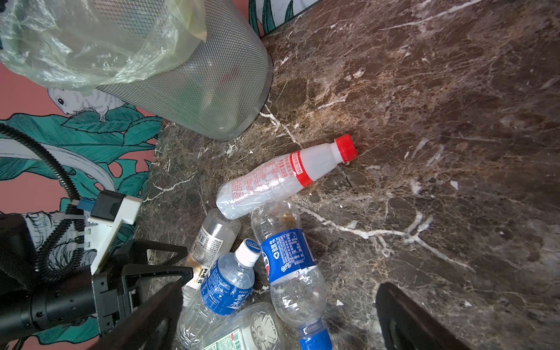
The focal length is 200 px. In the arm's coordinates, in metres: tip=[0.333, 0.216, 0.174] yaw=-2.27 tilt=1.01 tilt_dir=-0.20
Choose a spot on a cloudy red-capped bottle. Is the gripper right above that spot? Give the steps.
Cloudy red-capped bottle: pixel (273, 178)
Where the gripper would land: (363, 276)
Offset right in the picture ≈ -0.082 m
Offset up in the picture ≈ 0.108 m
Picture right, in the arm's axes = (cos(yaw), sin(yaw)) = (cos(-2.27), sin(-2.27)) = (-0.644, -0.765)
Picture up, in the arm's axes = (-sin(yaw), cos(yaw)) = (0.765, -0.644)
Move = offset right · picture right + offset up · picture up = -0.082 · (-0.644, -0.765) + 0.108 · (0.765, -0.644) = (0.135, -0.007) m
Goal = tip + move = (0.333, 0.216) + (0.135, -0.007) = (0.468, 0.209) m
Distance to move = √(0.135² + (-0.007)²) = 0.135 m
Lined up (within 0.02 m)? 0.135 ≥ 0.02, so no
